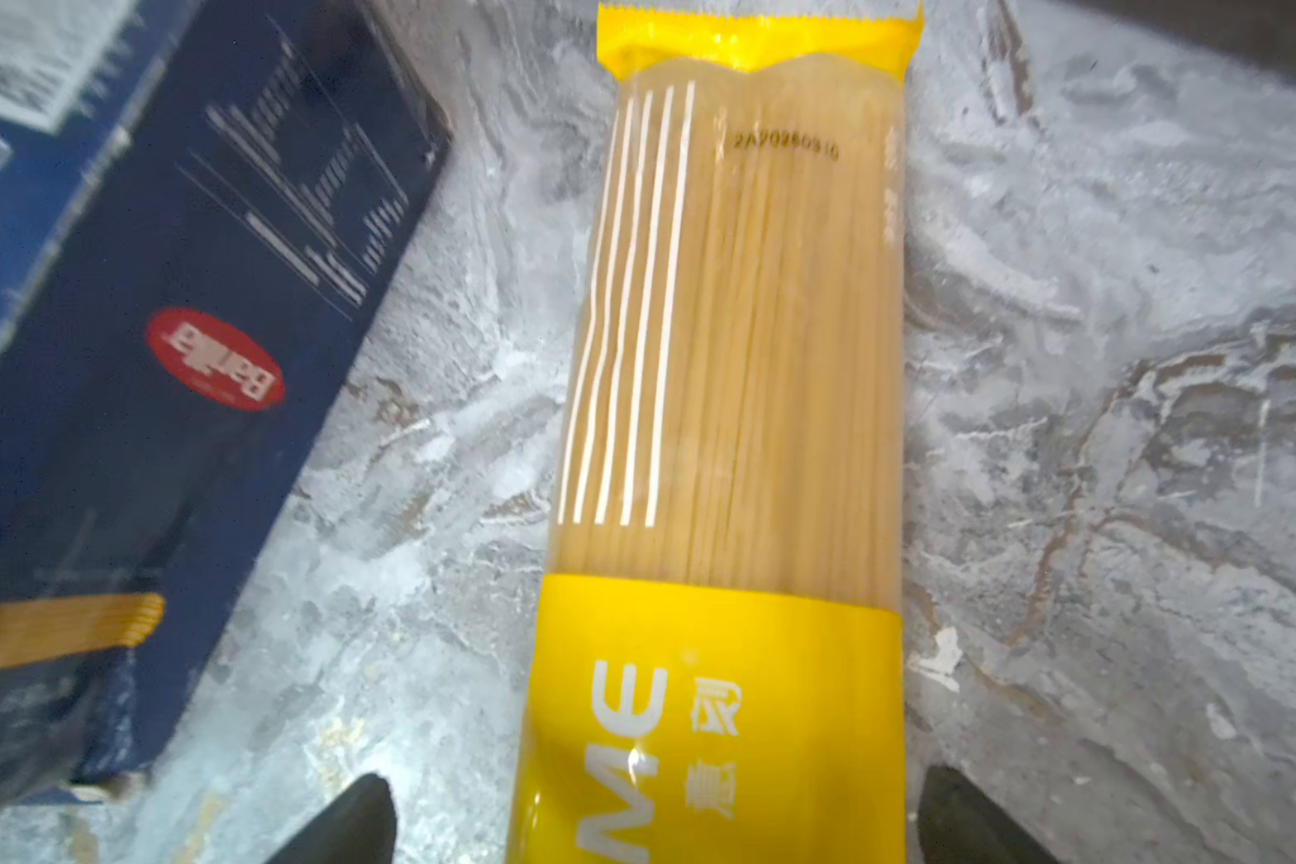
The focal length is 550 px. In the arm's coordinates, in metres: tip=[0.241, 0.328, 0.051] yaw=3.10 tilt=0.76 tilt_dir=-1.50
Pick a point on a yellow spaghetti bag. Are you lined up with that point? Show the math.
Yellow spaghetti bag: at (707, 832)
Spot straight below the gripper: (642, 802)
Error right in the picture ≈ 0.011 m
Error up in the picture ≈ -0.004 m
Picture right, in the arm's axes = (cos(yaw), sin(yaw)) = (cos(3.10), sin(3.10)) = (-0.999, 0.042)
Picture up, in the arm's axes = (-sin(yaw), cos(yaw)) = (-0.042, -0.999)
Move = error right × picture right + error up × picture up = 0.011 × (-0.999, 0.042) + (-0.004) × (-0.042, -0.999) = (-0.011, 0.004) m
Target = tip + move = (0.241, 0.328) + (-0.011, 0.004) = (0.230, 0.332) m
Distance to move = √((-0.011)² + 0.004²) = 0.012 m
Lined up (within 0.02 m)? 0.012 < 0.02, so yes
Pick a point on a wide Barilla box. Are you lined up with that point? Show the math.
Wide Barilla box: at (168, 170)
Spot straight below the gripper: (642, 802)
Error right in the picture ≈ -0.087 m
Error up in the picture ≈ 0.105 m
Picture right, in the arm's axes = (cos(yaw), sin(yaw)) = (cos(3.10), sin(3.10)) = (-0.999, 0.042)
Picture up, in the arm's axes = (-sin(yaw), cos(yaw)) = (-0.042, -0.999)
Move = error right × picture right + error up × picture up = -0.087 × (-0.999, 0.042) + 0.105 × (-0.042, -0.999) = (0.083, -0.109) m
Target = tip + move = (0.241, 0.328) + (0.083, -0.109) = (0.324, 0.219) m
Distance to move = √(0.083² + (-0.109)²) = 0.137 m
Lined up (within 0.02 m)? 0.137 ≥ 0.02, so no
